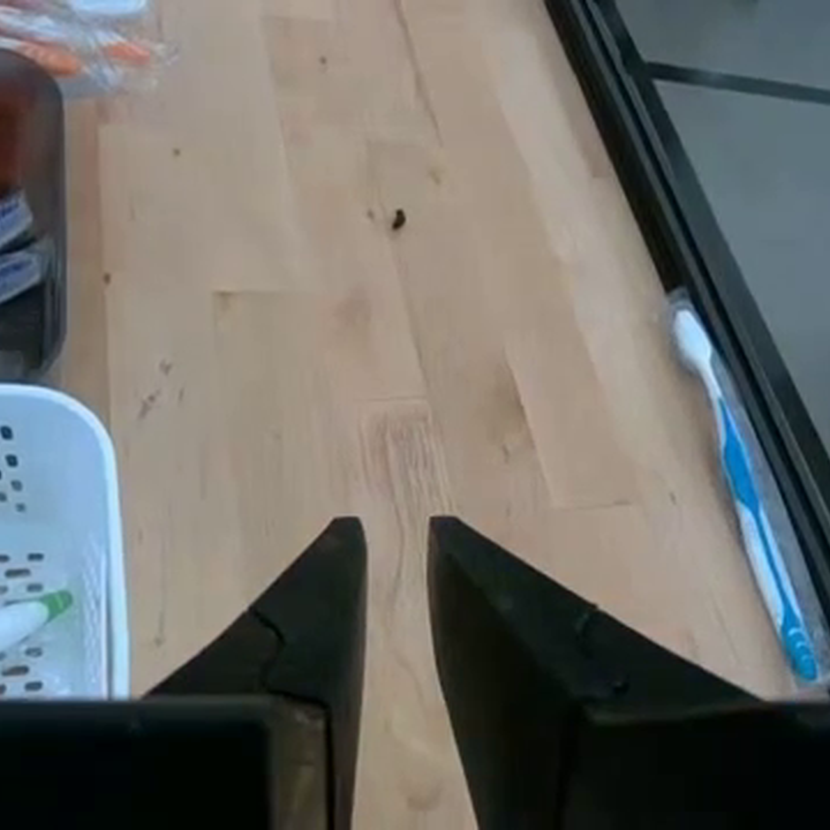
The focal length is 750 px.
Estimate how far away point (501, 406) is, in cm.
34.6
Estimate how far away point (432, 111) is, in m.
0.428
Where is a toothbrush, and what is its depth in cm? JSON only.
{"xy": [692, 342], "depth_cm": 37.6}
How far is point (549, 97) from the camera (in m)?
0.460
